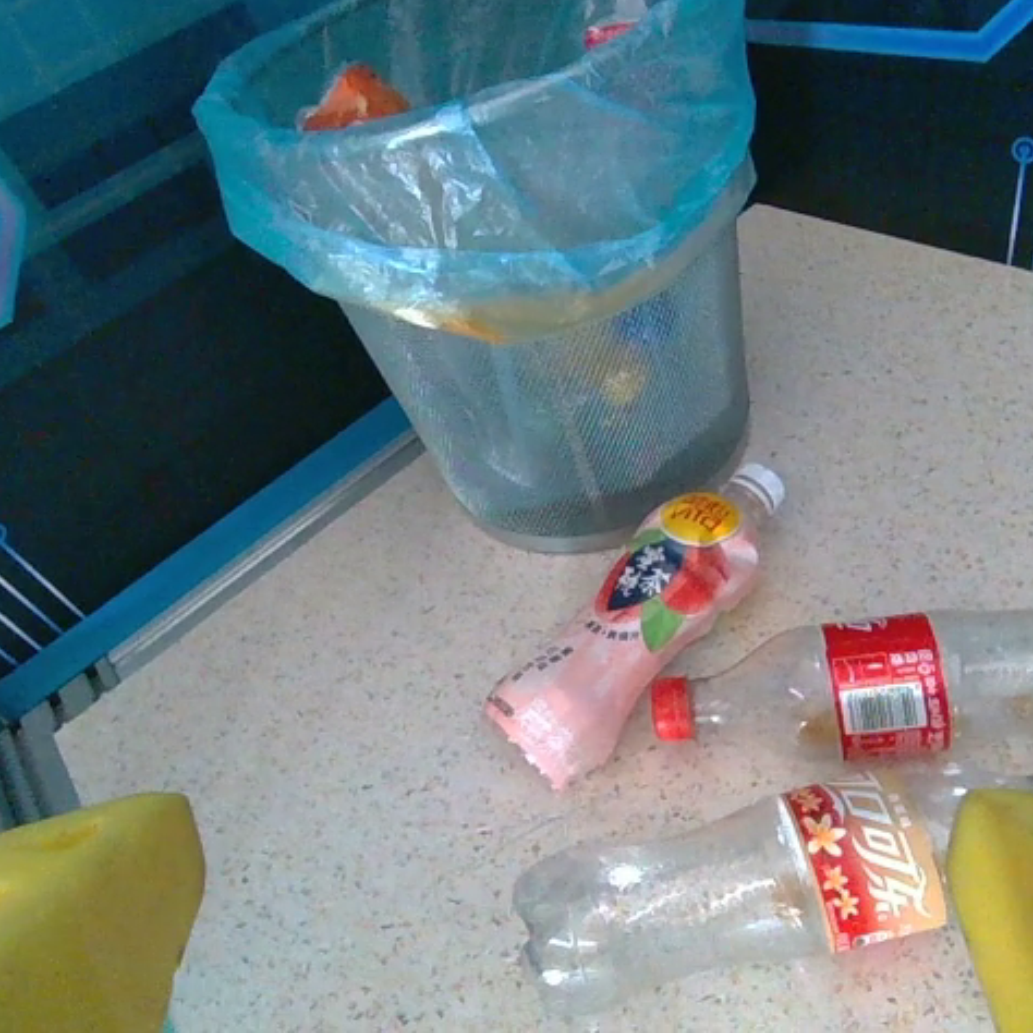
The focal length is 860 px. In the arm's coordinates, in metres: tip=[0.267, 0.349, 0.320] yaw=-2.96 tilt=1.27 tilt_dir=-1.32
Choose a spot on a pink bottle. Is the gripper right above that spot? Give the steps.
Pink bottle: pixel (643, 617)
Going straight down, the gripper lands: below the picture
Gap right in the picture ≈ -0.022 m
Gap up in the picture ≈ 0.226 m
Picture right, in the arm's axes = (cos(yaw), sin(yaw)) = (cos(-2.96), sin(-2.96)) = (-0.984, -0.181)
Picture up, in the arm's axes = (-sin(yaw), cos(yaw)) = (0.181, -0.984)
Move = gap right × picture right + gap up × picture up = -0.022 × (-0.984, -0.181) + 0.226 × (0.181, -0.984) = (0.063, -0.218) m
Target = tip + move = (0.267, 0.349) + (0.063, -0.218) = (0.330, 0.131) m
Length of the move = √(0.063² + (-0.218)²) = 0.227 m
Lined up (within 0.02 m)? 0.227 ≥ 0.02, so no
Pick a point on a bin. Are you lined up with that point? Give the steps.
Bin: pixel (556, 402)
Going straight down, the gripper lands: below the picture
Gap right in the picture ≈ -0.046 m
Gap up in the picture ≈ 0.318 m
Picture right, in the arm's axes = (cos(yaw), sin(yaw)) = (cos(-2.96), sin(-2.96)) = (-0.984, -0.181)
Picture up, in the arm's axes = (-sin(yaw), cos(yaw)) = (0.181, -0.984)
Move = gap right × picture right + gap up × picture up = -0.046 × (-0.984, -0.181) + 0.318 × (0.181, -0.984) = (0.103, -0.305) m
Target = tip + move = (0.267, 0.349) + (0.103, -0.305) = (0.370, 0.044) m
Length of the move = √(0.103² + (-0.305)²) = 0.322 m
Lined up (within 0.02 m)? 0.322 ≥ 0.02, so no
